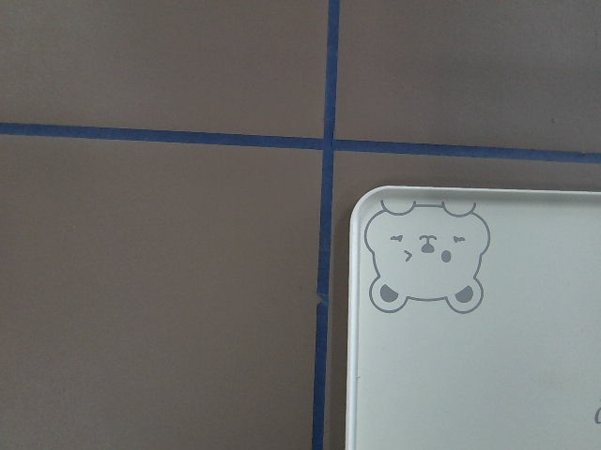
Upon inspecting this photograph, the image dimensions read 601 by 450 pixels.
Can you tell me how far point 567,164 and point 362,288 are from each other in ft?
0.724

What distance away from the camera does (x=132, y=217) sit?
14.64 inches

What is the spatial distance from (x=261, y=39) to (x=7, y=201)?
0.256 metres

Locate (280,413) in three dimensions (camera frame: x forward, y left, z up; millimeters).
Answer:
(375, 18, -161)

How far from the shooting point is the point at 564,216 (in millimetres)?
396

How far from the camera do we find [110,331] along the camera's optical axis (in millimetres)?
368

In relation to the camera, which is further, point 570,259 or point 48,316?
point 570,259

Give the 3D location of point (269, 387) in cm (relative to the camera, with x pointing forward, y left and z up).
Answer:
(37.6, 2.7, -13.8)

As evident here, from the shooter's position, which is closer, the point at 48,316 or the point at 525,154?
the point at 48,316

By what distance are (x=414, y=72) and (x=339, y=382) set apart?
0.925ft

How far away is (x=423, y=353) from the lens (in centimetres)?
38.3

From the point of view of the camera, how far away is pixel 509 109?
396 millimetres

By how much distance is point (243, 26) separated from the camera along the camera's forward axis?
38.2cm

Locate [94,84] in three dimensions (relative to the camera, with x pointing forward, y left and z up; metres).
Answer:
(0.372, 0.176, 0.122)

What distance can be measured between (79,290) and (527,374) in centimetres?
39.7

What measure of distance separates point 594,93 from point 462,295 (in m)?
0.226

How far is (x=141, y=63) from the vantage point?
376mm

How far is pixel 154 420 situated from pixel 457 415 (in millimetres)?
262

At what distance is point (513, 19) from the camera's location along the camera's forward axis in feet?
1.306

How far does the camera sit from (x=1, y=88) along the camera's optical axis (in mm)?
367
